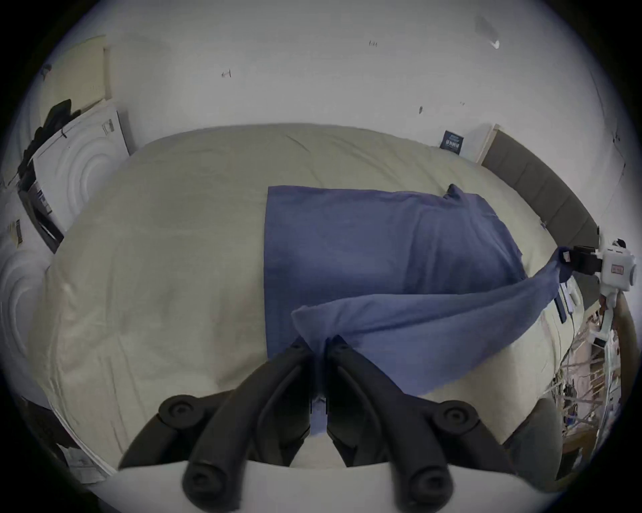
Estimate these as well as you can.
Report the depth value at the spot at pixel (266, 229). 27.1 cm
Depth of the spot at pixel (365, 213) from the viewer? 31.5 cm
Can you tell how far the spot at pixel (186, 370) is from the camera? 14.7 cm
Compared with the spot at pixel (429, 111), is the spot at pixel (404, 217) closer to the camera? yes
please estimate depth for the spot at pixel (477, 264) 28.4 cm
